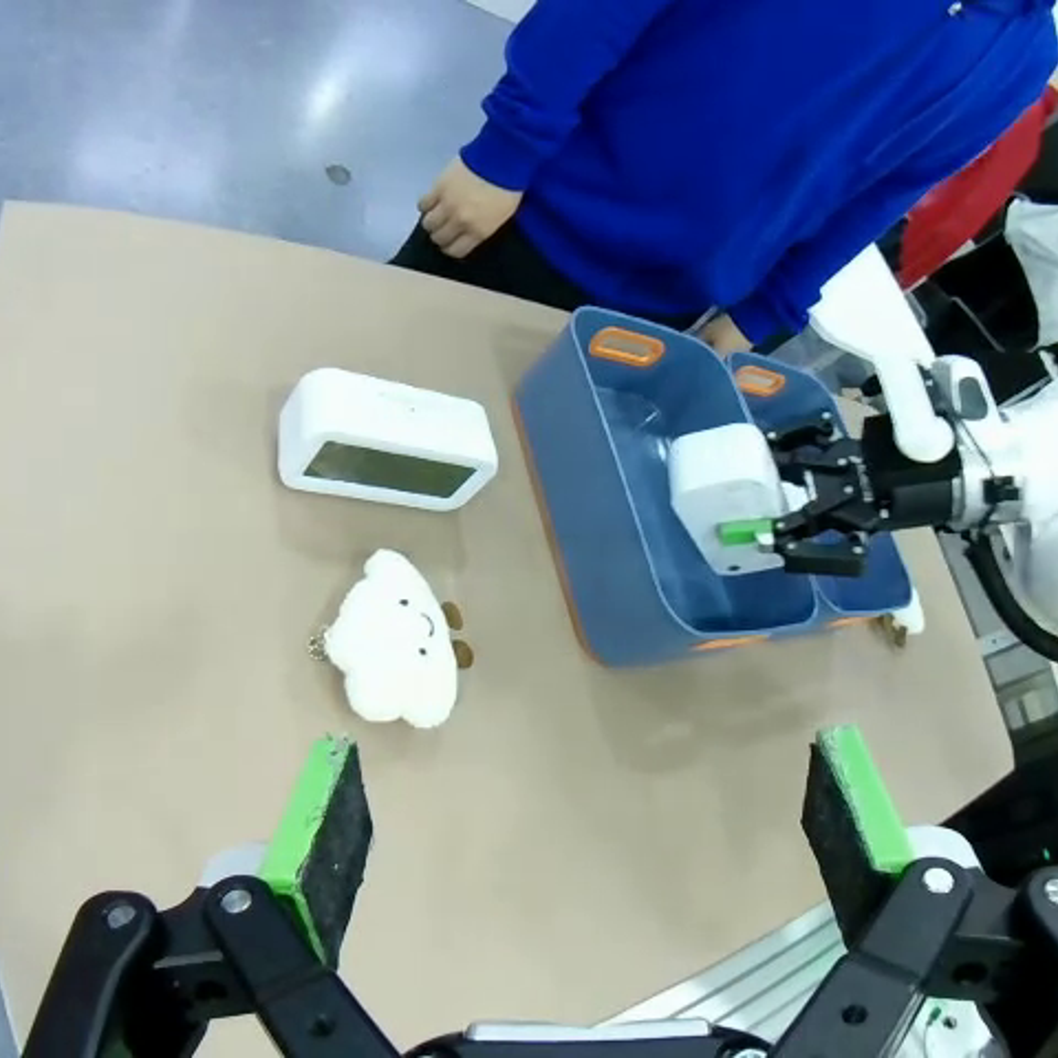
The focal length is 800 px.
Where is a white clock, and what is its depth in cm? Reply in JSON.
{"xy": [358, 435], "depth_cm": 45.2}
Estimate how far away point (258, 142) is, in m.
1.769
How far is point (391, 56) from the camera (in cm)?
228.9
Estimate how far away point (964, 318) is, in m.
2.628
